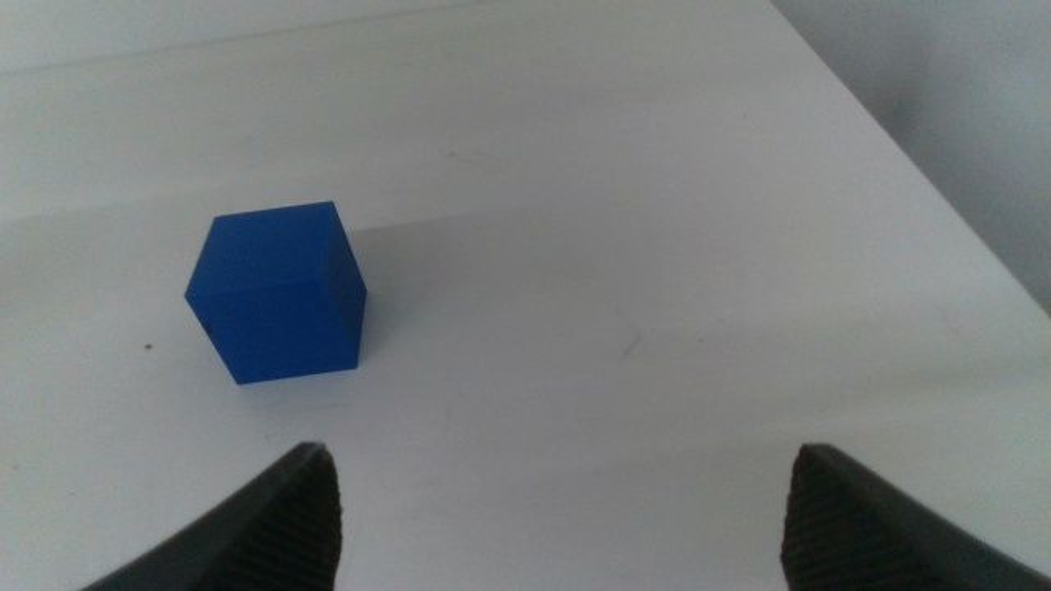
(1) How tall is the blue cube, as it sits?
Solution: 2.1 in
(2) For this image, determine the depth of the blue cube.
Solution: 10.9 in
